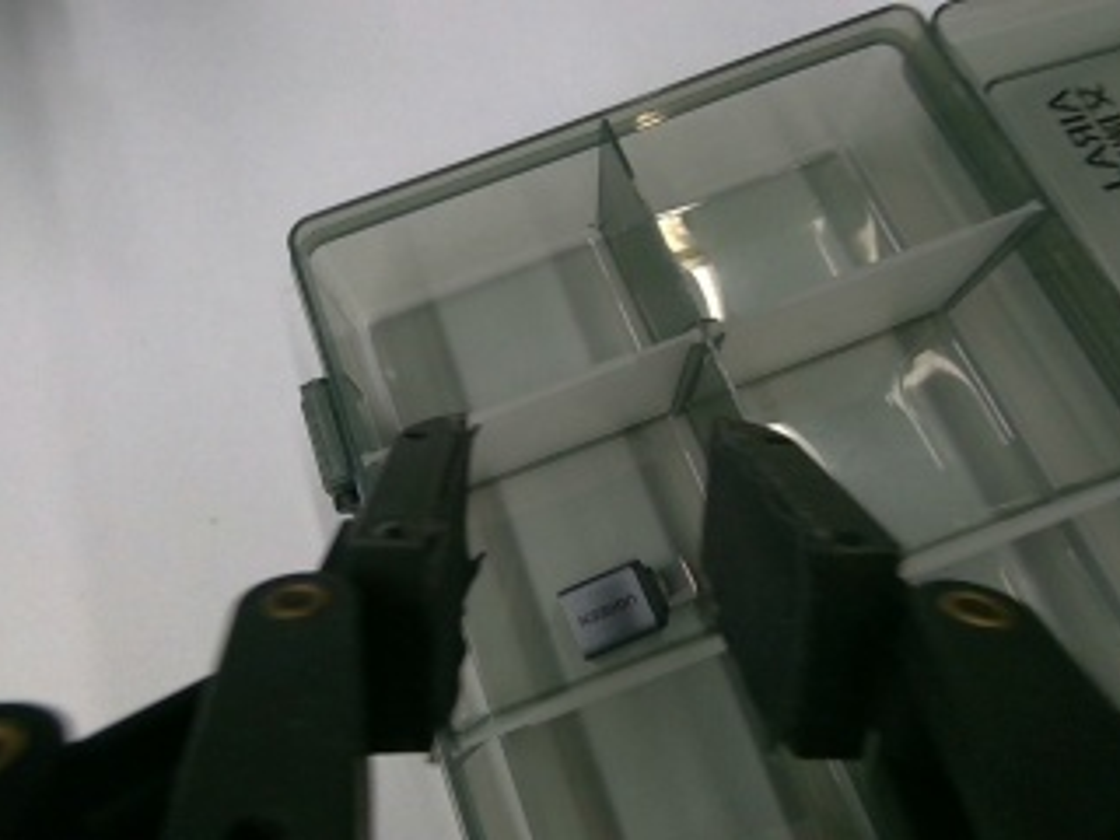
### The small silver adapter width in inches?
0.8 inches

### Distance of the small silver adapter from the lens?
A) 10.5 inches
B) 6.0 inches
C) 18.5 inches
B)

